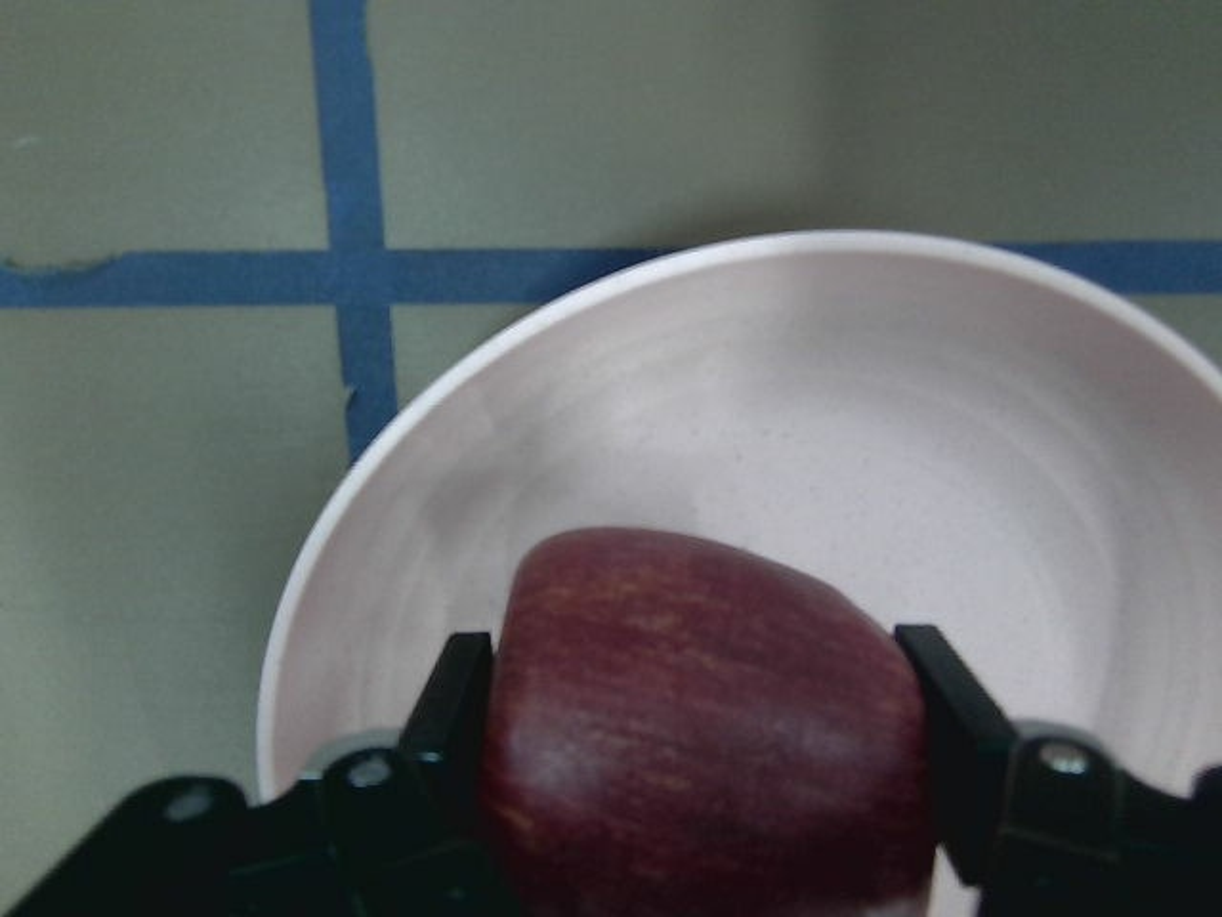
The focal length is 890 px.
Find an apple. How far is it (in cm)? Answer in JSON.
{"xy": [707, 734], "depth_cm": 11.0}
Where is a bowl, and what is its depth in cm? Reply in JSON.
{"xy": [936, 425], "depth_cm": 16.7}
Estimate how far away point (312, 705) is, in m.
0.17
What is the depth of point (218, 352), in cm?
16.6
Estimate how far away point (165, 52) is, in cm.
15.0
